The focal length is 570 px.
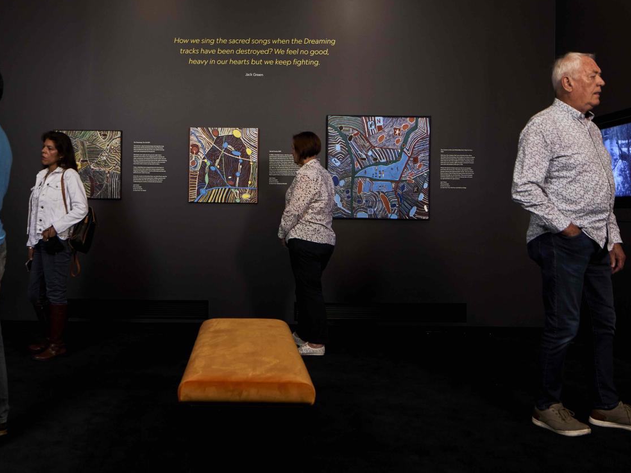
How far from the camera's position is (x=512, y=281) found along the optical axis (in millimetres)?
6097

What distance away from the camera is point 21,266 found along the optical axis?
17.9ft

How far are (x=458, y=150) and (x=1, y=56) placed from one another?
186 inches

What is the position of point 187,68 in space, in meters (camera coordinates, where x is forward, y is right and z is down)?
(5.65, -1.30, -1.71)

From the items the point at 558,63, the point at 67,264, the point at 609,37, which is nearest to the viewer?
the point at 558,63

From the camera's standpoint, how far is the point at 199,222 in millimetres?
5671

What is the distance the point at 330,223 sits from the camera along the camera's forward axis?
4759 millimetres

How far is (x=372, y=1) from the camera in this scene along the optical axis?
5.85 meters

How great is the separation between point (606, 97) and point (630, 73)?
35 centimetres

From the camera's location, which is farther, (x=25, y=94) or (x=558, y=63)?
(x=25, y=94)

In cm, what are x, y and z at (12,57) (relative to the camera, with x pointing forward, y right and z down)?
(539, -306, -181)

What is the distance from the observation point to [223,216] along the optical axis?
5.70 m

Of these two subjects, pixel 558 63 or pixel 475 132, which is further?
pixel 475 132

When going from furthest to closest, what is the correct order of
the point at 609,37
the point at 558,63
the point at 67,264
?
1. the point at 609,37
2. the point at 67,264
3. the point at 558,63

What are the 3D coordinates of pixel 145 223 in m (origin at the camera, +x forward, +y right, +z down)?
(5.58, -1.70, -0.13)

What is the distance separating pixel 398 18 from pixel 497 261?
2.64m

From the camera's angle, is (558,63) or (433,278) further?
(433,278)

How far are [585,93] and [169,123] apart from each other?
377 cm

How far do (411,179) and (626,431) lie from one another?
10.1ft

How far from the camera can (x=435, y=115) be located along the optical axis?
5.98 m

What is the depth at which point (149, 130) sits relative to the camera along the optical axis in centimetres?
559

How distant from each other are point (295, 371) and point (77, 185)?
2.79 meters

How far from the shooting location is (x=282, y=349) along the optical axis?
96.3 inches
